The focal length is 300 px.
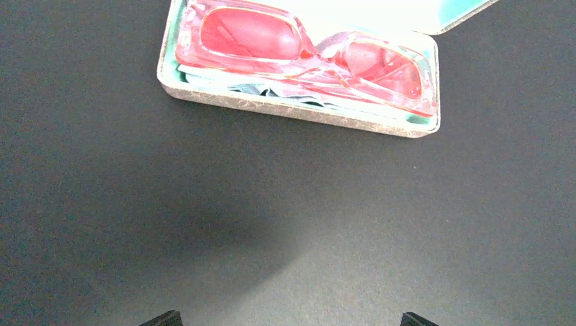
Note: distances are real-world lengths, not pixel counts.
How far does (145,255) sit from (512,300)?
0.220 m

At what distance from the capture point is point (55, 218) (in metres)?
0.136

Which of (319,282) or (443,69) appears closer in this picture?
(319,282)

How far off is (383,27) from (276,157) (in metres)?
0.095

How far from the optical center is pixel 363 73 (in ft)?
0.523

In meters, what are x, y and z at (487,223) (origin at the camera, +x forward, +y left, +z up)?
(0.192, -0.129, -0.038)

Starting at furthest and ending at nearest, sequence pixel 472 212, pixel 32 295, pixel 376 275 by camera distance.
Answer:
pixel 472 212 → pixel 376 275 → pixel 32 295

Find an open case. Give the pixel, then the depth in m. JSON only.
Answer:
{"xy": [285, 109], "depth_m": 0.159}

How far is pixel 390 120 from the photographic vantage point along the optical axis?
0.170 metres

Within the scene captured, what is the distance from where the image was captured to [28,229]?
13.3cm

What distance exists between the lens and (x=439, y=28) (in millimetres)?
177

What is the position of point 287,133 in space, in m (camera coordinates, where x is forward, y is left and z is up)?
(0.171, 0.002, 0.018)

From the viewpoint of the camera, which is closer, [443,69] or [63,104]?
[63,104]

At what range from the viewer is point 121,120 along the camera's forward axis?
151 mm

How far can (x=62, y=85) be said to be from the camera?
14.7 centimetres

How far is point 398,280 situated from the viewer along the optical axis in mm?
170

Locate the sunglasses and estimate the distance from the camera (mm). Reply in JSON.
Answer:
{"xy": [251, 34], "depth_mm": 143}

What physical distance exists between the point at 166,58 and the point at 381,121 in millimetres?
119

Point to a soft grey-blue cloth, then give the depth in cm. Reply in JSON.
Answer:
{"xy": [258, 88], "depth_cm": 15.1}

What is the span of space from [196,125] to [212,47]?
43 mm
